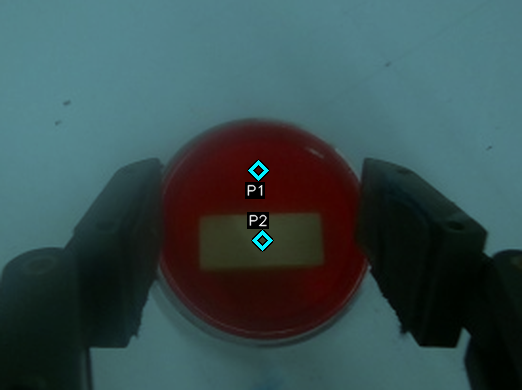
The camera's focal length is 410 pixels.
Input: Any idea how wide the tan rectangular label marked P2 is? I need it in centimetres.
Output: 1.6 cm
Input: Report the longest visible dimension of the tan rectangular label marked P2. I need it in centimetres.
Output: 3.6 cm
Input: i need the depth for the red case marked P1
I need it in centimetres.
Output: 15.0 cm
